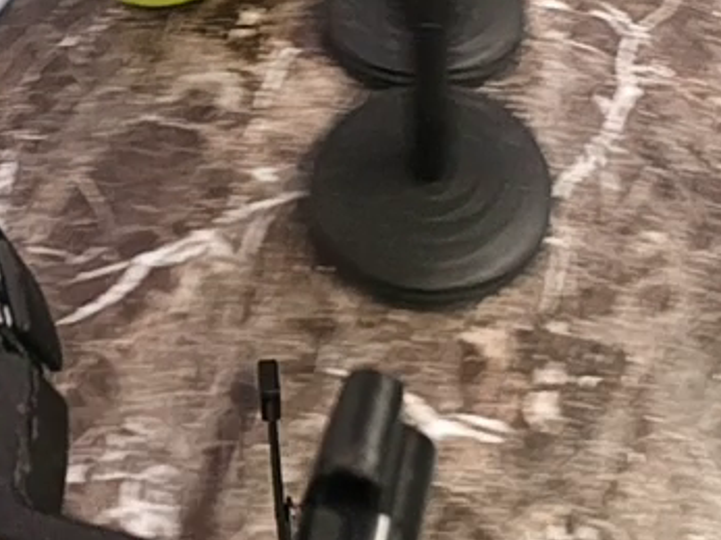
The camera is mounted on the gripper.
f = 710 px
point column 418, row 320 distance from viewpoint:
285 mm.
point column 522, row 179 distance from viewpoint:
291 mm.
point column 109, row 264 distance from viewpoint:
309 mm.
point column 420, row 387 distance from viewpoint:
273 mm.
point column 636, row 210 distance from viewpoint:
300 mm.
